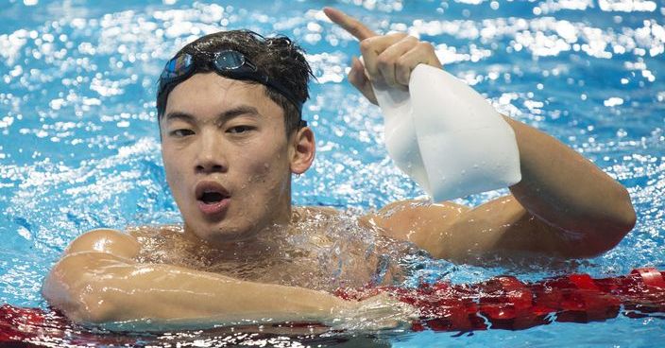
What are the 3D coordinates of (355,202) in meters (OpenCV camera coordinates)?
(0.09, 0.12, 7.88)

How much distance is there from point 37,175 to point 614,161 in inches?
95.1

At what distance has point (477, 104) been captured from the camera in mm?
4172

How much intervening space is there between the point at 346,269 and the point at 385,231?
659 millimetres

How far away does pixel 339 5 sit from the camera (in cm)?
1199

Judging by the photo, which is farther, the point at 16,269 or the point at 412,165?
the point at 16,269

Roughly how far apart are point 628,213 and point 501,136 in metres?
0.64

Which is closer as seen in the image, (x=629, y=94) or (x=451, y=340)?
(x=451, y=340)

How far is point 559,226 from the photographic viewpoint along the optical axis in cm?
476

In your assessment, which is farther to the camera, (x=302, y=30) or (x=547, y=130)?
(x=302, y=30)

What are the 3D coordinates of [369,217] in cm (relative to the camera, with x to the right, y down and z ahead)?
(12, 14, 614)

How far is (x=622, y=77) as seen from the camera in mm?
9984

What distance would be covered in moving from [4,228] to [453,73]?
3.39m

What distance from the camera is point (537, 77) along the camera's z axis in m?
9.92

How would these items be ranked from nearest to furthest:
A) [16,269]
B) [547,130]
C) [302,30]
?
[16,269]
[547,130]
[302,30]

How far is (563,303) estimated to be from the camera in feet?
15.4

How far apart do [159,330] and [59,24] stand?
686 centimetres

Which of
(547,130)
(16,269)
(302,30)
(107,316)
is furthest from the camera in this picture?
(302,30)

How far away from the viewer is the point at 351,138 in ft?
28.9

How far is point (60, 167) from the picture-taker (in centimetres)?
819

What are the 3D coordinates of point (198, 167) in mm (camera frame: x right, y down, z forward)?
(-330, -15, 4801)

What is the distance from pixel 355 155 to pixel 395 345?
3.96m

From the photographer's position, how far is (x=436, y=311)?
4609mm
